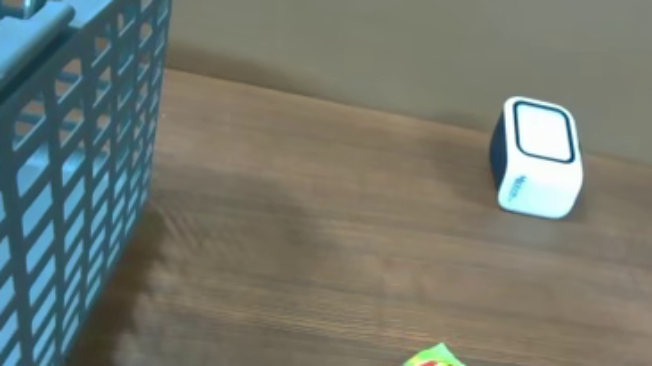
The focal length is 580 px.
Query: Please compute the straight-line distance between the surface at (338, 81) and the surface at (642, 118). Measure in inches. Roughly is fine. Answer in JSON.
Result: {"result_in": 16}
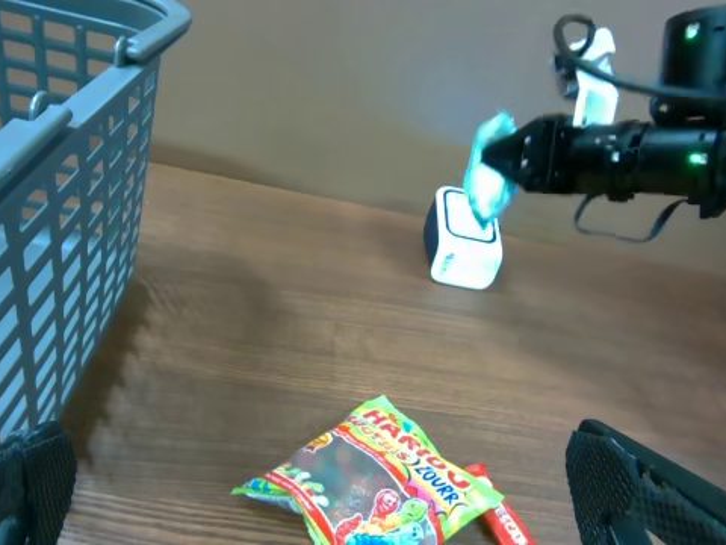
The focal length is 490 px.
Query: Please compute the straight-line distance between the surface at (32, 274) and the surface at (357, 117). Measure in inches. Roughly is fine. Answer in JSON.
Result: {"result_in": 21}
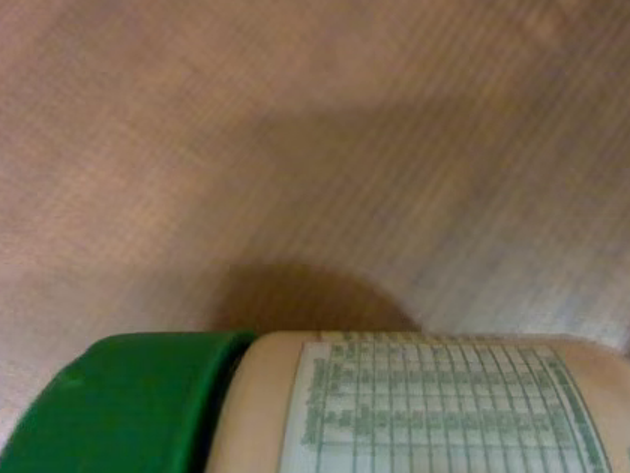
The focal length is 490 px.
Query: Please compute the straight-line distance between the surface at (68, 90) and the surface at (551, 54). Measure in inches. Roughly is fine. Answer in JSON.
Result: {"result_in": 5}
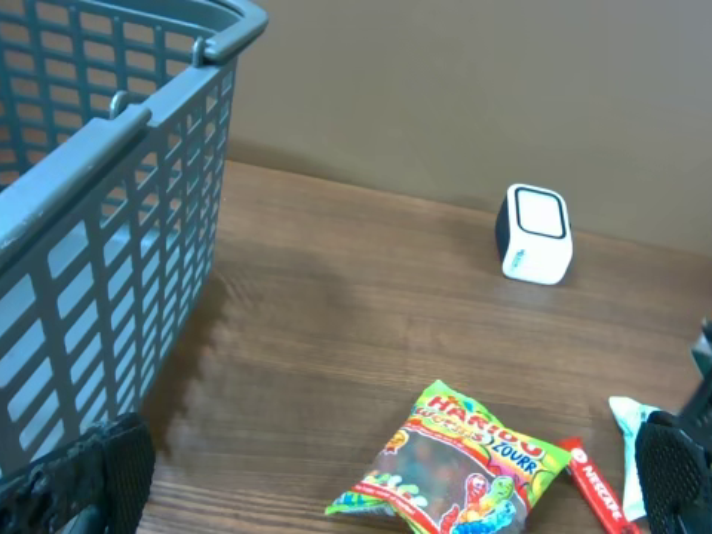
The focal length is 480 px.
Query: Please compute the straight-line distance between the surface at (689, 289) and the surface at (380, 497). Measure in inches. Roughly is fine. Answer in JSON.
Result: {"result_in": 25}
